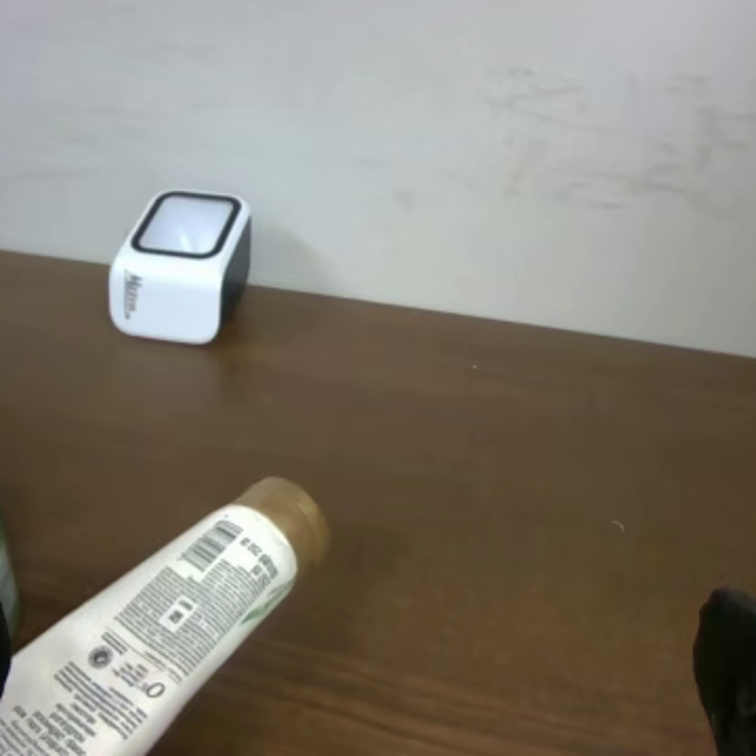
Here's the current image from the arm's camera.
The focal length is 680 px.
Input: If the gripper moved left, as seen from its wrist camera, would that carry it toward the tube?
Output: yes
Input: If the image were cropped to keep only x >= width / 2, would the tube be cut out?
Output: yes
